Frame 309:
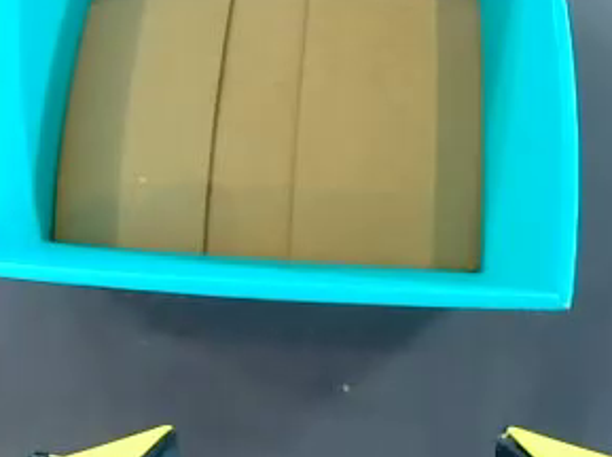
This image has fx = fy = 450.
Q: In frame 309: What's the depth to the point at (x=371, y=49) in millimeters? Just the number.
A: 339
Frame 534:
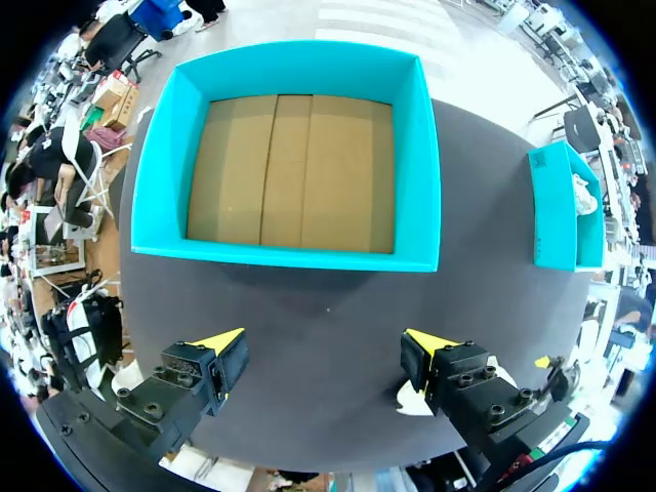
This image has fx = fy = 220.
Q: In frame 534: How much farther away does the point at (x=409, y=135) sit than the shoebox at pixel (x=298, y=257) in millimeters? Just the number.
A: 50
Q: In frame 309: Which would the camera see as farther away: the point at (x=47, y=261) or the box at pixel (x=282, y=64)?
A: box at pixel (x=282, y=64)
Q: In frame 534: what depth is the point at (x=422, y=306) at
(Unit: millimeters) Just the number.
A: 353
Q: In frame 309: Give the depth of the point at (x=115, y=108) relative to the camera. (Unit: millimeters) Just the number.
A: 351
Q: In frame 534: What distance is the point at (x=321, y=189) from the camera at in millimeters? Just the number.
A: 332
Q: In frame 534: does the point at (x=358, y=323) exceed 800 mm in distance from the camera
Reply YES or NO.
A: NO.
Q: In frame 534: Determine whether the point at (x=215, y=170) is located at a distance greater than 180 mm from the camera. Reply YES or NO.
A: YES.
